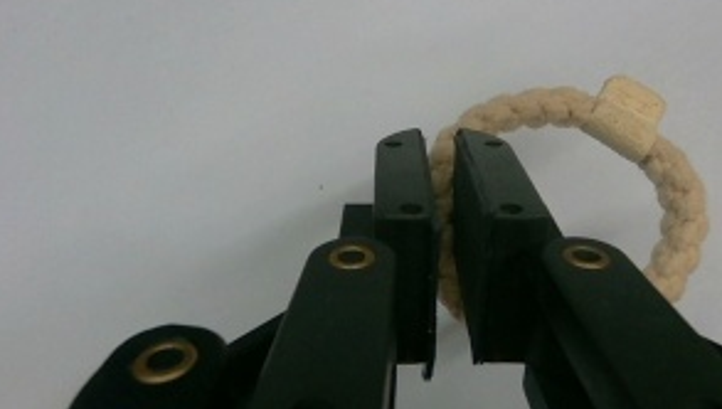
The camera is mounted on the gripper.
(1) Locate the small pale cube-shaped bead with one point.
Solution: (629, 112)
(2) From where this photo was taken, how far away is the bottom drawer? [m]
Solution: I don't see the bottom drawer anywhere in the frame.
(3) Depth of the spot at (92, 139) from the viewer? [m]
Solution: 0.19 metres
